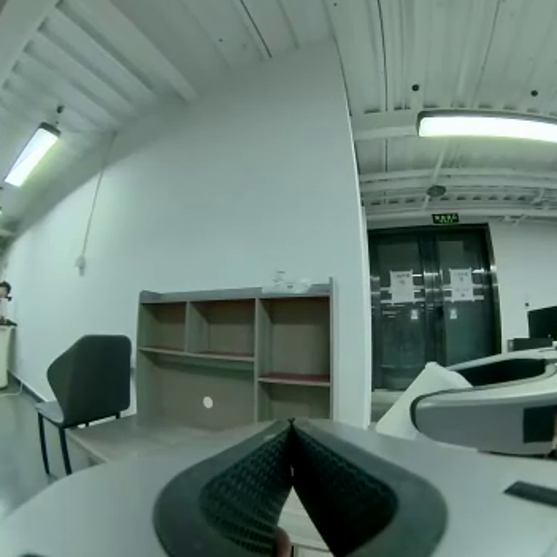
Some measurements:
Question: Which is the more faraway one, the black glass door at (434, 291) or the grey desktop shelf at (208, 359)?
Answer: the black glass door

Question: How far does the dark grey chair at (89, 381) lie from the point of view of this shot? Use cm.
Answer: 85.2 centimeters

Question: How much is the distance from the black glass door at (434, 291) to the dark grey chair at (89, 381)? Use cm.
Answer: 372.3 centimeters

